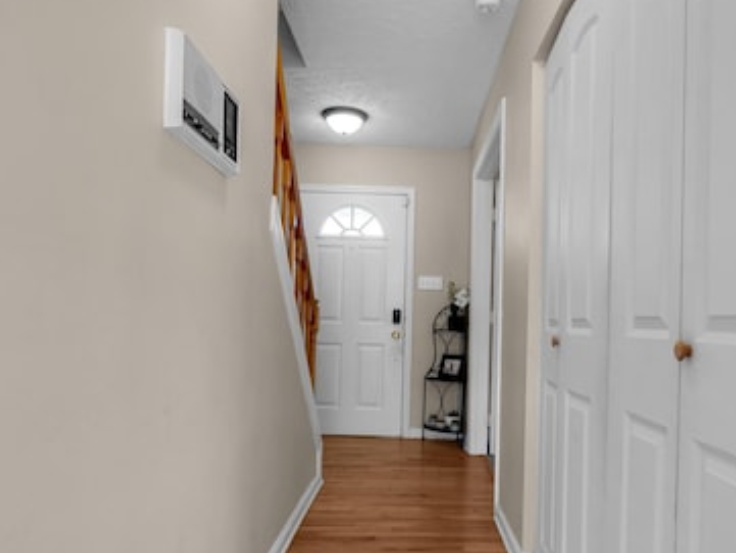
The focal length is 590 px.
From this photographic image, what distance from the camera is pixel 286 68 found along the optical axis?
3.91 m

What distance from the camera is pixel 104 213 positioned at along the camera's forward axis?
1126 mm

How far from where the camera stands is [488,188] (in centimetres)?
475

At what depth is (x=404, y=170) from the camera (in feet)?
18.0

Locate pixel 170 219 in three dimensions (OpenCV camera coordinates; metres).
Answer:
(-0.45, -0.12, 1.43)

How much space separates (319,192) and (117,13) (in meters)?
4.32

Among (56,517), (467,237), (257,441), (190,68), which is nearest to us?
(56,517)

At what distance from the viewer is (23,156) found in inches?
35.2

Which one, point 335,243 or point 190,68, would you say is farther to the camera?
point 335,243

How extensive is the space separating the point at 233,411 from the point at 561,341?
1114mm

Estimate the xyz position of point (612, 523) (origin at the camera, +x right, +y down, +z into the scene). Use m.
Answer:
(0.62, 0.62, 1.38)

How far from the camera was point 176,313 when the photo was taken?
1.45 m

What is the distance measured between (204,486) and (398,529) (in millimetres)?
1533

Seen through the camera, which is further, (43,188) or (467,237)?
(467,237)

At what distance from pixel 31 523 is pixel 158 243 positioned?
2.11 ft

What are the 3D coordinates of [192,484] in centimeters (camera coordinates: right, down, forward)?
(-44, 54, 152)

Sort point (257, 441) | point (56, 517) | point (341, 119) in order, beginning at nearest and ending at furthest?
point (56, 517) → point (257, 441) → point (341, 119)

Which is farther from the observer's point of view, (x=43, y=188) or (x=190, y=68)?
(x=190, y=68)

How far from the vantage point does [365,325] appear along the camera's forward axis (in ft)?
17.7

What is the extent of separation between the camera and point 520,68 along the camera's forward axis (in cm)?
277

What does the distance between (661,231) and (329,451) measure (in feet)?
12.6

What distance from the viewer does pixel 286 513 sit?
2.65 metres

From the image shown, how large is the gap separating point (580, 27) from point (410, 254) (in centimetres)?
357
